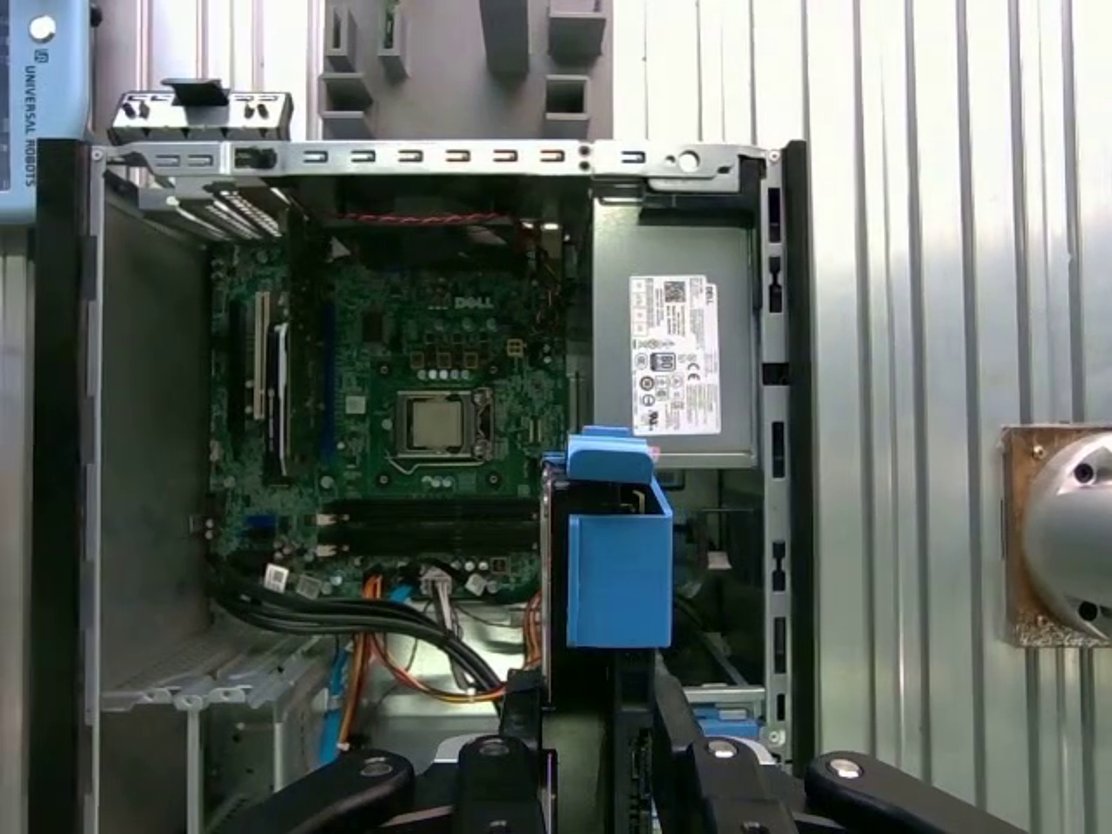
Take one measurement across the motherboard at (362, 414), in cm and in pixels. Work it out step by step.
True size ≈ 24.0 cm
Opposite edges: (212, 410), (564, 420)
Size in the image = sqrt((564 - 212)^2 + (420 - 410)^2) = 352 px
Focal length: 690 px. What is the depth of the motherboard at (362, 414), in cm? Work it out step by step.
Distance from the camera = focal length * true size / size in the image = 690 * 24.0 / 352 = 47.0 cm
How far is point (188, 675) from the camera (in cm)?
35.9
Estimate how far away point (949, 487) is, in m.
0.49
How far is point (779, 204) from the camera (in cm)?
32.7
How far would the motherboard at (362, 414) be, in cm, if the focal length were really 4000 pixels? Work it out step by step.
Distance from the camera = focal length * true size / size in the image = 4000 * 24.0 / 352 = 272.7 cm
